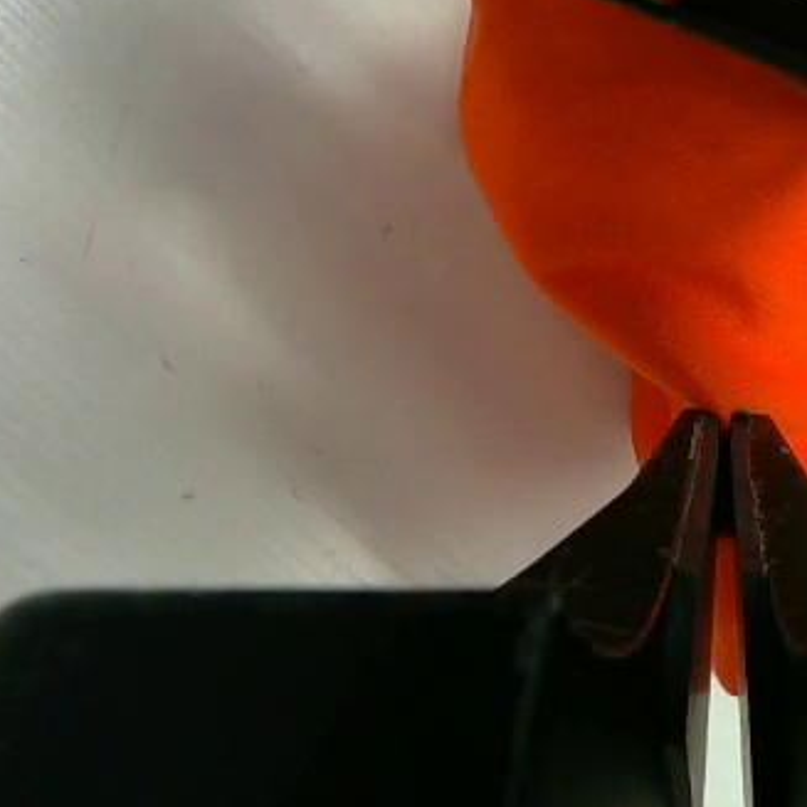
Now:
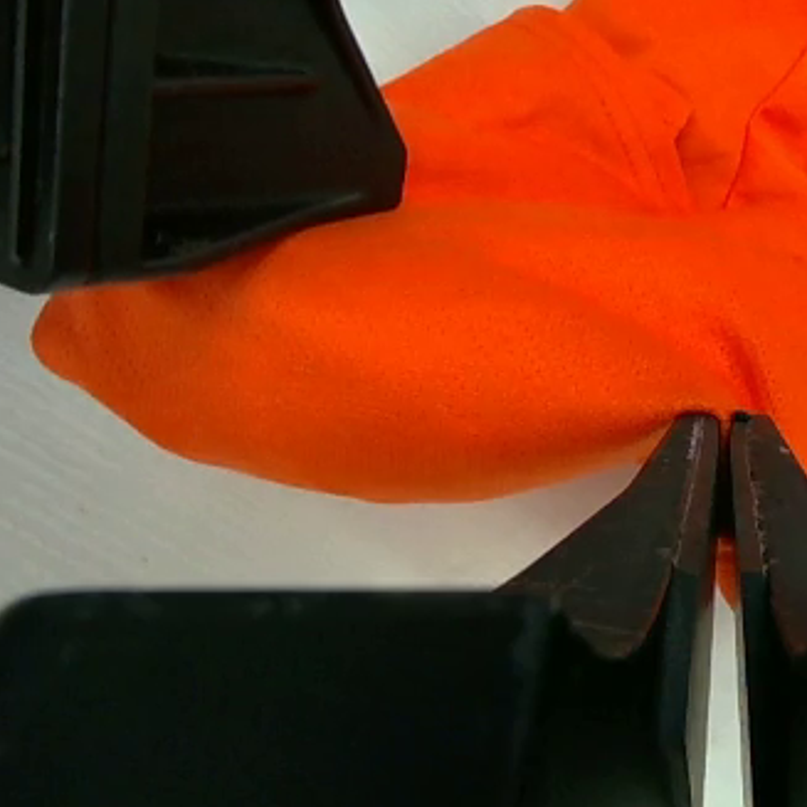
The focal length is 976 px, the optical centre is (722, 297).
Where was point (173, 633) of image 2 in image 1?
on the gripper
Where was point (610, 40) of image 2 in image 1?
out of view
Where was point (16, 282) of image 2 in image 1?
moved
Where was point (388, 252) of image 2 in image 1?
moved
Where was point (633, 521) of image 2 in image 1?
on the gripper
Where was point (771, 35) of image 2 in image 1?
out of view
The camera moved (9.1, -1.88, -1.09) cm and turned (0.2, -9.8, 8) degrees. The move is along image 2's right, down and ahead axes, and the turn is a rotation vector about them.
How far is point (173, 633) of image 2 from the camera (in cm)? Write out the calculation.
Same point in image 1: it moves with the camera, so can't triangulate
Depth ≈ 3.3 cm
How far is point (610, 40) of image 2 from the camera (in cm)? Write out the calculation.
Same point in image 1: out of view, so can't triangulate
Depth ≈ 29.3 cm
